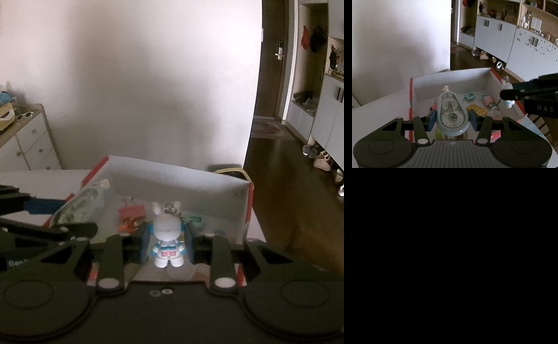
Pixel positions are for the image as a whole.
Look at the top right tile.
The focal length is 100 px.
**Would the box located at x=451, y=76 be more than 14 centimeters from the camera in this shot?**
yes

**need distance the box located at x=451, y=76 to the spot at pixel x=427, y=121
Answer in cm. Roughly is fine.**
approx. 23 centimeters

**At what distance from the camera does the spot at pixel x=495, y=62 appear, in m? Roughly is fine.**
approx. 2.04 meters

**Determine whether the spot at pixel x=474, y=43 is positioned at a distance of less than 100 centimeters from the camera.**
no

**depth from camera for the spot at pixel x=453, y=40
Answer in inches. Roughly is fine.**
approx. 112 inches

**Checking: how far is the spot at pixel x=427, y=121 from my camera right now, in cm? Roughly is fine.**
approx. 10 centimeters

